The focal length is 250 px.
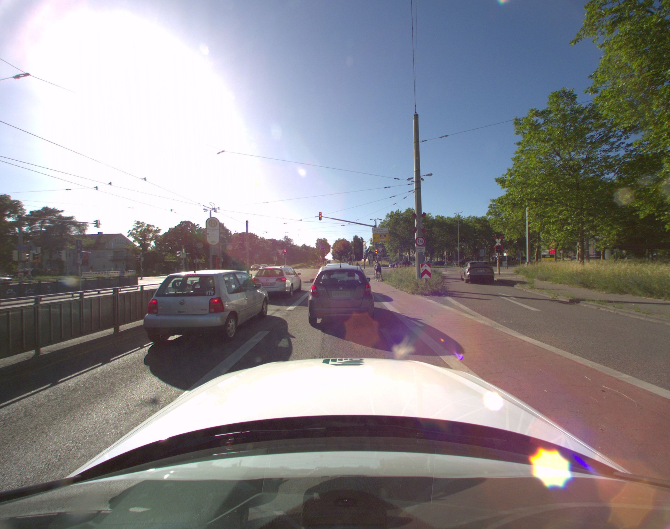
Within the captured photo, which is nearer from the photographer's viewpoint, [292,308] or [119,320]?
[119,320]

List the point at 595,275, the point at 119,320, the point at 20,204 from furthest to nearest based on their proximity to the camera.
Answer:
the point at 20,204, the point at 595,275, the point at 119,320

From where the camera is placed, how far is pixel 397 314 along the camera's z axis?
24.5ft

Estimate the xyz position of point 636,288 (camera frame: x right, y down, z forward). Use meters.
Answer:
(11.05, 0.94, 9.32)

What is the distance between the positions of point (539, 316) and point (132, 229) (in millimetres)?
81576

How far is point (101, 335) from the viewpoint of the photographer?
5235mm

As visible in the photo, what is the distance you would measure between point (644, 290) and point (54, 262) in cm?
10455

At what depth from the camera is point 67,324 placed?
15.1 feet

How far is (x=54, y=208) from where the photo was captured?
6718 cm

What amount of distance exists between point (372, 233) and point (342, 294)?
79.6 feet

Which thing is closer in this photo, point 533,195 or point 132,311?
point 132,311

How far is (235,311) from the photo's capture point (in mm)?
5321

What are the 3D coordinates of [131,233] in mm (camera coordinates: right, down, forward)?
(-51406, -7237, 62055)

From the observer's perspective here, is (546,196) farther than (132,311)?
Yes

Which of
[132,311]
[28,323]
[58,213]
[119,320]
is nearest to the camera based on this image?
[28,323]

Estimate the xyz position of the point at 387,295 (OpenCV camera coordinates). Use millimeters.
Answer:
(2251, 1534, 11903)

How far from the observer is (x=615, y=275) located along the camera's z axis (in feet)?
35.0

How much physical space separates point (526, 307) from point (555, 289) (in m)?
5.93

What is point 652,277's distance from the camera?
9073 millimetres

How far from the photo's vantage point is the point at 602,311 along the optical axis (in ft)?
25.2

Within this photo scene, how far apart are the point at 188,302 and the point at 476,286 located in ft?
51.5

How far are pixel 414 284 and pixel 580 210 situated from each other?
17426 millimetres

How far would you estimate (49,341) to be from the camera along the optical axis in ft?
14.0
